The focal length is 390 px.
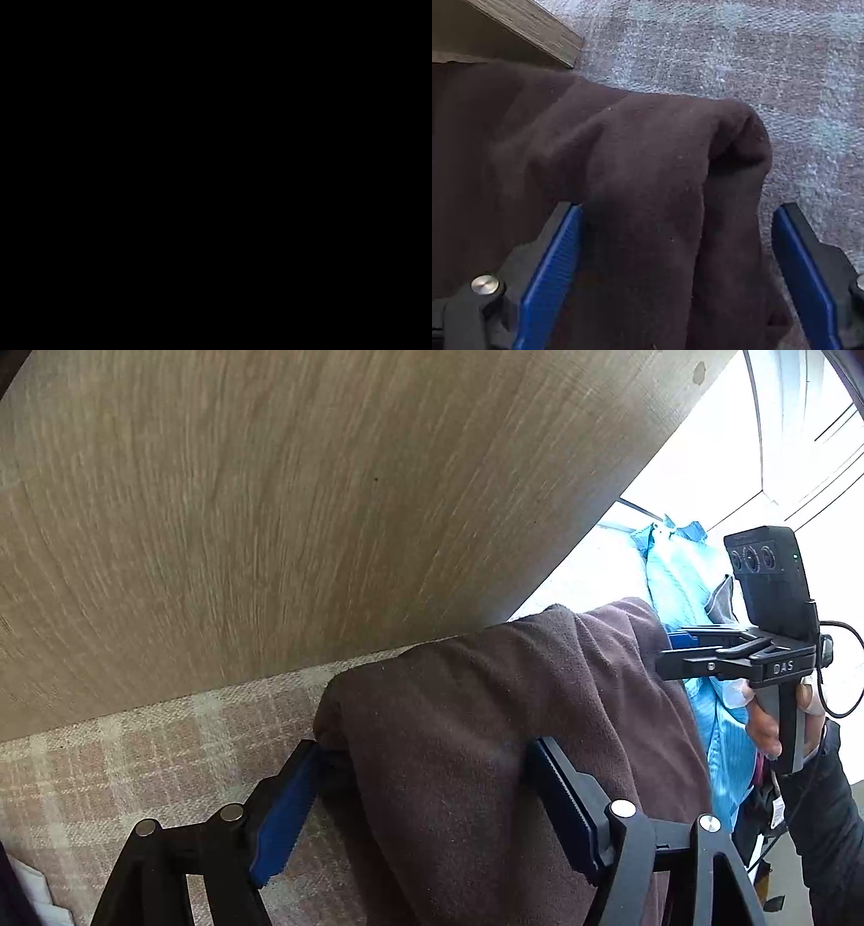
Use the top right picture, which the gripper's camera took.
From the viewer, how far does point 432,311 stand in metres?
0.07

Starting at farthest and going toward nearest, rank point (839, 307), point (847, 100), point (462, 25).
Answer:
point (462, 25) > point (847, 100) > point (839, 307)

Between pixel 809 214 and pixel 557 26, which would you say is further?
pixel 557 26

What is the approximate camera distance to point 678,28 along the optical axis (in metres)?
0.14

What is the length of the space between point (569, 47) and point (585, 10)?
2.2 centimetres

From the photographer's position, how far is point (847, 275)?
7.9cm

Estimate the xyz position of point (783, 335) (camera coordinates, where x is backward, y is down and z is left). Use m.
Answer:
(-0.115, 0.055, -0.043)

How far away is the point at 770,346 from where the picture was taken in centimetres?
11.7

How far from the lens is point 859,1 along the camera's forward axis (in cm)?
10.3

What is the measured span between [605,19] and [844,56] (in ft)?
0.36

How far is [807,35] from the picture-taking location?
0.12 meters

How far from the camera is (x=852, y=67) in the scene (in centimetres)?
10.7

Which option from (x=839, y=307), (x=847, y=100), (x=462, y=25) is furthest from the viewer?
(x=462, y=25)

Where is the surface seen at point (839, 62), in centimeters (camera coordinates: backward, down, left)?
(-10.9, -3.5, -6.2)

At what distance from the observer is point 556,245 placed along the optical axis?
0.10 m

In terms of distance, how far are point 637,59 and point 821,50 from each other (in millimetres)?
76

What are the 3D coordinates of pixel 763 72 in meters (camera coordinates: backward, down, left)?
(-0.125, -0.035, -0.040)

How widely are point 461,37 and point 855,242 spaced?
0.21m

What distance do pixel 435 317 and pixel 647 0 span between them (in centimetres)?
14.4

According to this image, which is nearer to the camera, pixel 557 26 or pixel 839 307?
pixel 839 307

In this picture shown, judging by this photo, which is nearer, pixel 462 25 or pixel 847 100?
pixel 847 100

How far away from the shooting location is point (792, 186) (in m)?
0.12
